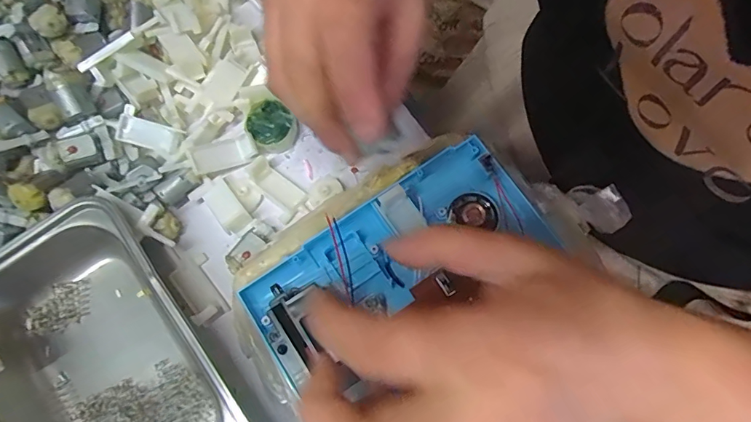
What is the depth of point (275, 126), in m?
0.302
